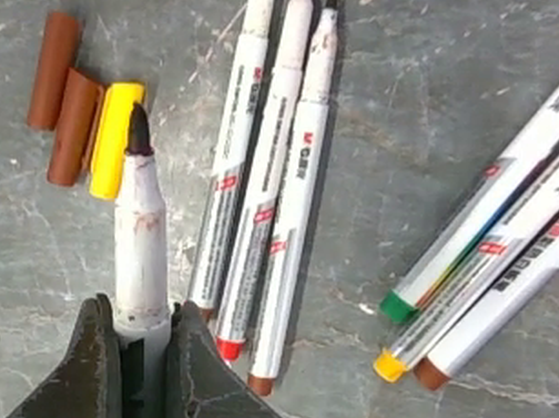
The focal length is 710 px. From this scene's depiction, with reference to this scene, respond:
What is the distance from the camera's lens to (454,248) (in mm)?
224

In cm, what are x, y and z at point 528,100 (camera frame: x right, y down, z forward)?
(7.2, -3.2, 22.6)

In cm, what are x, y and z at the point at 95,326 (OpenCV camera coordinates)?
(-3.1, 2.0, 11.8)

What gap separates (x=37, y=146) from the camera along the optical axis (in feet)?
0.858

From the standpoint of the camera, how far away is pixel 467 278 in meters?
0.223

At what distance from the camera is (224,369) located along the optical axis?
103 millimetres

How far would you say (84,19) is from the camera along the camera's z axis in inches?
9.97

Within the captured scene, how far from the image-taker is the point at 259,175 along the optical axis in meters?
0.234

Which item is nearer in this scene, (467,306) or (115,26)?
(467,306)

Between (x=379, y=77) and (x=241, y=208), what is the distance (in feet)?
0.200

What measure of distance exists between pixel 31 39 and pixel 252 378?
0.488ft

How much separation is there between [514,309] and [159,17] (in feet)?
0.488

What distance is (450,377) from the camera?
0.746ft

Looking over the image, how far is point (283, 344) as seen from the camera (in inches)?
9.52

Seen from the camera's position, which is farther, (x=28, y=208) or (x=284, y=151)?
(x=28, y=208)

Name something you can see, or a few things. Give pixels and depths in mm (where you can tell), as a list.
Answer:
- yellow cap (115, 137)
- uncapped white pen barrel (141, 262): 110 mm

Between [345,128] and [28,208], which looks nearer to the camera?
[345,128]

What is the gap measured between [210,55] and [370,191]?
0.232ft
